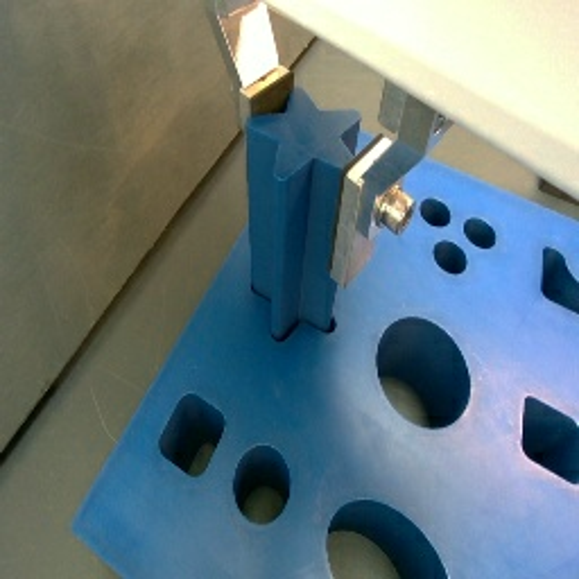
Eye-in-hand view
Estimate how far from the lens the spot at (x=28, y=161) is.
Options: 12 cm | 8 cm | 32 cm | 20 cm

20 cm

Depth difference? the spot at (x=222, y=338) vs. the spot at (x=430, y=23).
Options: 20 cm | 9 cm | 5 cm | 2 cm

9 cm

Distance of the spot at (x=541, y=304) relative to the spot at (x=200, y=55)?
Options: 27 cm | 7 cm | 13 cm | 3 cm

27 cm

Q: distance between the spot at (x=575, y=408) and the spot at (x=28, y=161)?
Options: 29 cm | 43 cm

29 cm

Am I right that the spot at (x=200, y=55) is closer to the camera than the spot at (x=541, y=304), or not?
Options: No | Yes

No

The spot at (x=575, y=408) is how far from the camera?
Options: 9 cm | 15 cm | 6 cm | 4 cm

15 cm

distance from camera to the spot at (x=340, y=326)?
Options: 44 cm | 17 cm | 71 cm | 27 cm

17 cm

